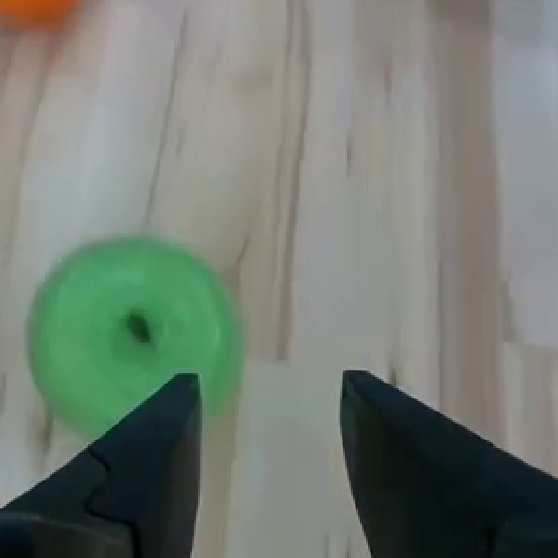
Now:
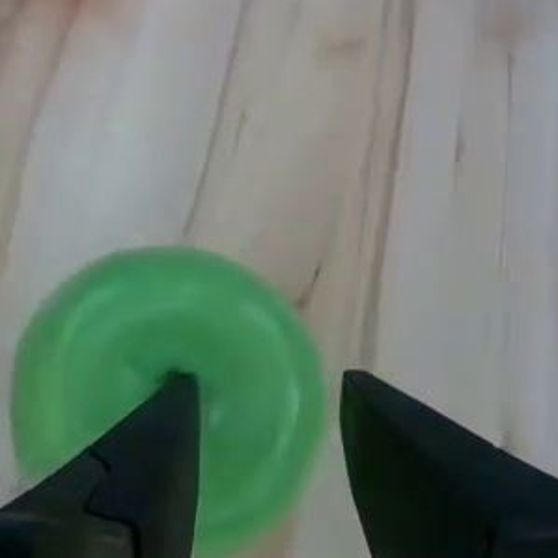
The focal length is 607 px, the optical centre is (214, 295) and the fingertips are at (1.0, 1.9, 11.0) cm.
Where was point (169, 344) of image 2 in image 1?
[138, 314]
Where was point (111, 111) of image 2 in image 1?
[82, 139]
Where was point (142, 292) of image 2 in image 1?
[116, 275]
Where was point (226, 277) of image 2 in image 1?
[175, 260]
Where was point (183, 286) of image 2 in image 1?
[145, 269]
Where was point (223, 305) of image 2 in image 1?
[173, 282]
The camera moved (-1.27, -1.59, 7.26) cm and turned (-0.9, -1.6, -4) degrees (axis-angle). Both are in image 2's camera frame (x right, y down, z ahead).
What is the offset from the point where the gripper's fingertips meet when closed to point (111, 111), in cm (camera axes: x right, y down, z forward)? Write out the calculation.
Match in image 1: (82, 139)
Lens distortion: small, but there's too little parallax to triangulate reliably
Depth ≈ 21.9 cm
Right of the camera = (x − centre x) × depth / focal length = (111 − 214) × 21.9 / 607 = -3.7 cm
Down from the camera = (y − centre y) × depth / focal length = (111 − 295) × 21.9 / 607 = -6.6 cm
Offset = (right, down, depth) − fingertips = (-3.7, -6.6, 21.9) − (1.0, 1.9, 11.0) = (-4.7, -8.5, 10.9) cm
If I closed now, would that point be between the fingertips? no
